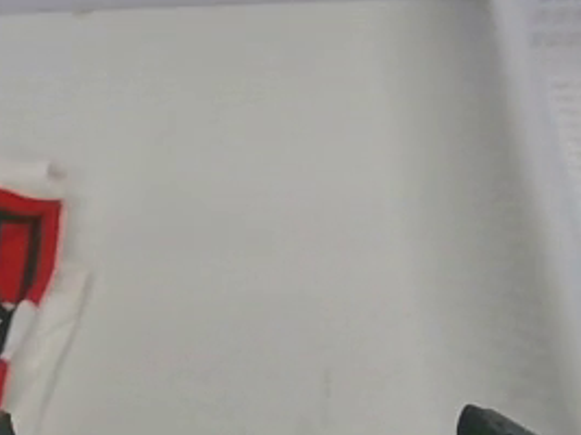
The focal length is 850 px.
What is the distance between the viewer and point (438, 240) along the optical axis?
0.435 m

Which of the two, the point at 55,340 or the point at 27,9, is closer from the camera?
the point at 55,340

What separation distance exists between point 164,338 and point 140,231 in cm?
6.1

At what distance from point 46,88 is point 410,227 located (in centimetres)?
21.4

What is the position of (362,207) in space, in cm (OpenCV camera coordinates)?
(3.6, -0.4, 44.3)

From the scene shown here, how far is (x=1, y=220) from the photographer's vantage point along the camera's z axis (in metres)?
0.382

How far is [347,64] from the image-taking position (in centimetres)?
49.7

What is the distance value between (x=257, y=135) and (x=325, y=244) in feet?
0.249

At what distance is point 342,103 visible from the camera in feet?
1.578

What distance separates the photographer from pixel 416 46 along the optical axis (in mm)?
506

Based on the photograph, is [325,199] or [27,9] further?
[27,9]

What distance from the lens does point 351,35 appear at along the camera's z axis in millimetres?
509

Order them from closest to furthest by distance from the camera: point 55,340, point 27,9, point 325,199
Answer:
1. point 55,340
2. point 325,199
3. point 27,9

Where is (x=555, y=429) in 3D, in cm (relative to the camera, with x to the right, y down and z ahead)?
(12.0, 9.6, 38.0)

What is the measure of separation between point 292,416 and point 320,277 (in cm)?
7.4

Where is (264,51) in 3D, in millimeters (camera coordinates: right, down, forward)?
(-15, -93, 499)

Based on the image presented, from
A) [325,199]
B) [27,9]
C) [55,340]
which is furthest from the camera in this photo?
[27,9]

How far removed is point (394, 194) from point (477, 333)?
87 mm

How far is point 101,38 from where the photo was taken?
19.65 inches

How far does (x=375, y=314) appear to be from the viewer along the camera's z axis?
40.9 centimetres

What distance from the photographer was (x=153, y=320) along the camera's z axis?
0.402 m

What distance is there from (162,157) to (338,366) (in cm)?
14.9
